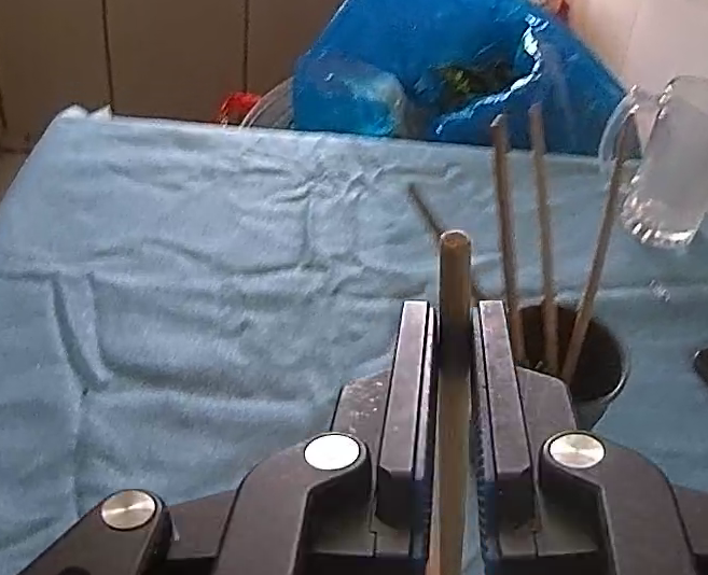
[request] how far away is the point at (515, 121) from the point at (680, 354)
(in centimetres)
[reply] 34.6 cm.
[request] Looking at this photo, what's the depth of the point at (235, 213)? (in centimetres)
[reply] 57.4 cm.
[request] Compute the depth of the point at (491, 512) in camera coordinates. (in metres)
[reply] 0.077 m.
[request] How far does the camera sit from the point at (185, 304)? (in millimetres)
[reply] 495 mm.
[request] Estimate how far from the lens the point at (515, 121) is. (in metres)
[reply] 0.719 m.
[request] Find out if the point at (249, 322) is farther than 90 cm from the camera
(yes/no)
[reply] No.
